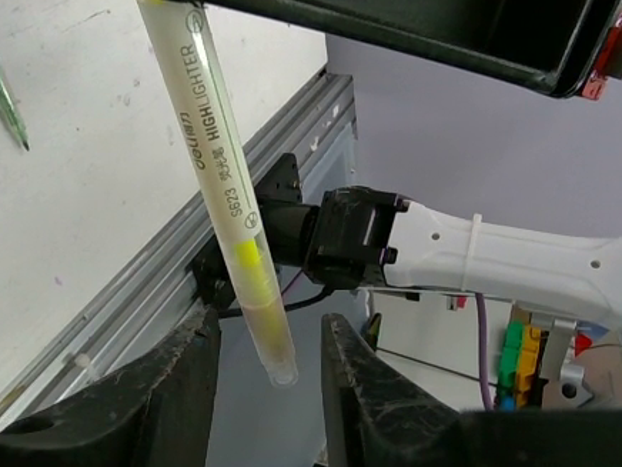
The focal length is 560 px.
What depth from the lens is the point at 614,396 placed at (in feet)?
2.930

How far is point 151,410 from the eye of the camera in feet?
0.263

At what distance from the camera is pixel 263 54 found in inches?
21.18

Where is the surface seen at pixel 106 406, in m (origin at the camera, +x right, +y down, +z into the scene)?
(-0.031, 0.026, 0.081)

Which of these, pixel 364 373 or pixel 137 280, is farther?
pixel 137 280

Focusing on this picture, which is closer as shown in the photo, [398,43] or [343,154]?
[398,43]

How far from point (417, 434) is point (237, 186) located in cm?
5.8

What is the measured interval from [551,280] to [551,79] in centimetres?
35.3

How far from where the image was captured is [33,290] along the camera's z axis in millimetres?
320

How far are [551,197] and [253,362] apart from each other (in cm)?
43.4

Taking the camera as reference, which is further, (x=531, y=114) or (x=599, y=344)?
(x=599, y=344)

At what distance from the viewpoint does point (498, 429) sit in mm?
33

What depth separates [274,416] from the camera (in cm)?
68.5

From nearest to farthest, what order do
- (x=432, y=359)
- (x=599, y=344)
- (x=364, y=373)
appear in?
(x=364, y=373), (x=599, y=344), (x=432, y=359)

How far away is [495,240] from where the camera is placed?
450 mm

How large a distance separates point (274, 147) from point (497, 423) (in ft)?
1.857

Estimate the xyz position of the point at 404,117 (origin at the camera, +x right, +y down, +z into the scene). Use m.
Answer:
(0.123, -0.152, 0.756)

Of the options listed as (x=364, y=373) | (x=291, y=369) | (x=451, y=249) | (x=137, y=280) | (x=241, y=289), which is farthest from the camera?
(x=451, y=249)

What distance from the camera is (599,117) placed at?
65.4cm

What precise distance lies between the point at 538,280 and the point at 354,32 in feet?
1.260

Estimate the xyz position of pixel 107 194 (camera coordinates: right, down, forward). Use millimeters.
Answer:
(-135, -25, 369)

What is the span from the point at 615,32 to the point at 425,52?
4.2 centimetres

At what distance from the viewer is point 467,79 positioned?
0.691m
